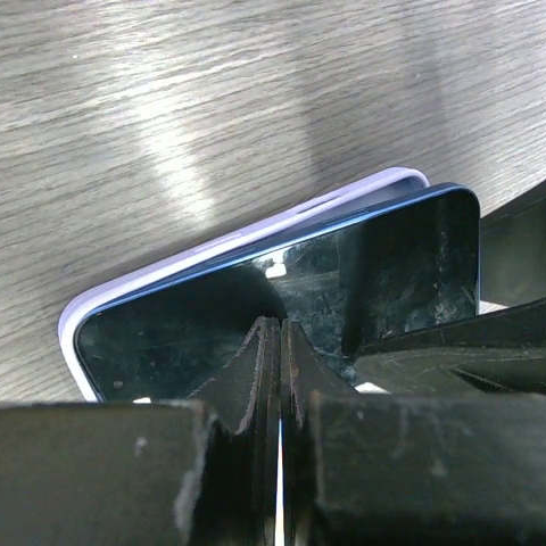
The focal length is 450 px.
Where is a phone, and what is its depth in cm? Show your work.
Position in the image: (371, 273)
Edge pixels: (85, 373), (478, 261)
Size in pixels = √((478 - 85)² + (373 - 261)²) = 409 px
Physical size ≈ 14.7 cm
Distance = focal length × physical size / size in pixels = 450 × 14.7 / 409 = 16.2 cm
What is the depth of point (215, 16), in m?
0.134
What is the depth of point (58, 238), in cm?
13.1
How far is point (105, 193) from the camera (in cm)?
13.4
